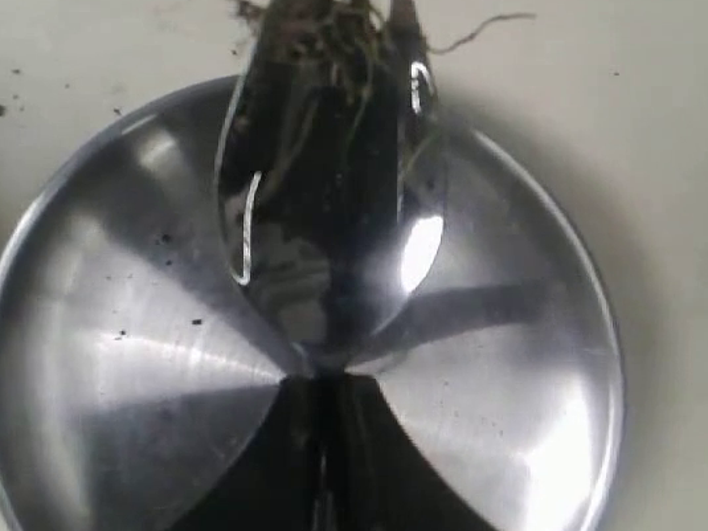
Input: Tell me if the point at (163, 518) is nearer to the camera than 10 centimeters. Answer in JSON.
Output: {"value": false}
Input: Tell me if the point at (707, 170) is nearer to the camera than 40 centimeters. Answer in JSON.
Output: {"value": true}
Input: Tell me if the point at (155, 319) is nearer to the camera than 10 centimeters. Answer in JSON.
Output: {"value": false}
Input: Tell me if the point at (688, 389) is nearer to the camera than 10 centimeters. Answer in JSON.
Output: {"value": false}
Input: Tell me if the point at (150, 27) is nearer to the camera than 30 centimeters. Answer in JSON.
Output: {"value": true}
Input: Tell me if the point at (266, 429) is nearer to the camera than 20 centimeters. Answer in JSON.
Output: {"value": true}
